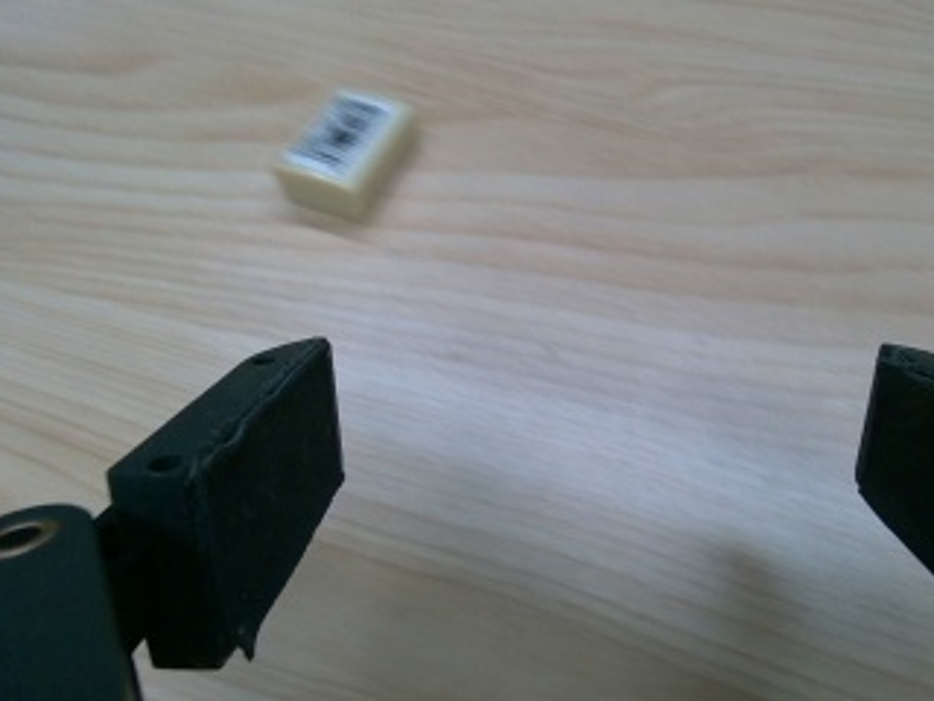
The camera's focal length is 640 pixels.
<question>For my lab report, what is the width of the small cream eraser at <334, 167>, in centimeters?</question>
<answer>2.2</answer>
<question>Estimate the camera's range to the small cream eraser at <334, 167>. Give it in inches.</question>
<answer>5.9</answer>
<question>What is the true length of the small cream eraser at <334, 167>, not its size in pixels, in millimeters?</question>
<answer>33</answer>
